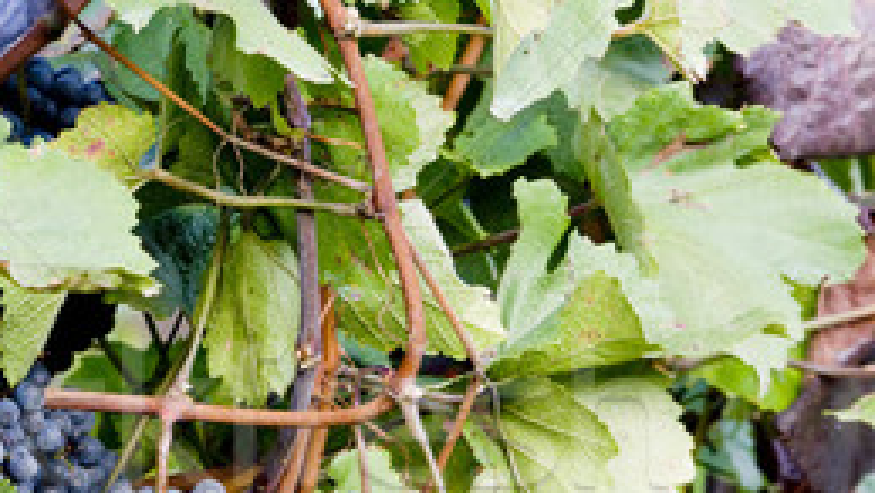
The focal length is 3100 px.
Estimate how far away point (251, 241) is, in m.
1.201
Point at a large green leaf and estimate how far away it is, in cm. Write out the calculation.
Pixel: (717, 224)
Edge pixels: (626, 109), (798, 335)
Apparent size = √((798 - 626)² + (335 - 109)²) = 284 px
Actual size ≈ 11.5 cm
Distance = focal length × actual size / apparent size = 3100 × 11.5 / 284 = 125.5 cm
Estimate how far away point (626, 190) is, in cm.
122.5
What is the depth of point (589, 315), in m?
1.152
